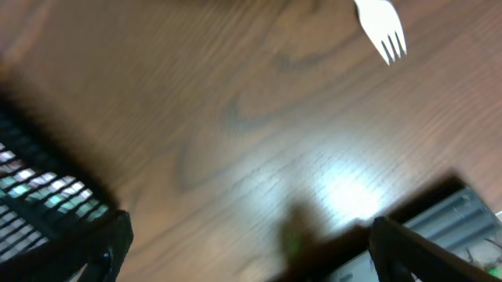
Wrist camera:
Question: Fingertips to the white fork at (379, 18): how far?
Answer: Around 208 millimetres, I'd say.

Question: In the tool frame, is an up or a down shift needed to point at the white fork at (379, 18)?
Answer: Shift up.

